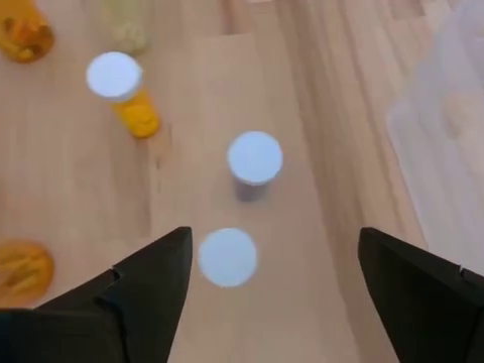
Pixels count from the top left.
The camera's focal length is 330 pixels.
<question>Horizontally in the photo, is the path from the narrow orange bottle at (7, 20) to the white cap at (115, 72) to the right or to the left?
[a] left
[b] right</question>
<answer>b</answer>
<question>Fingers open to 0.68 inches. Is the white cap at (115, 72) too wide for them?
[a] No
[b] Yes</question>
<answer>b</answer>
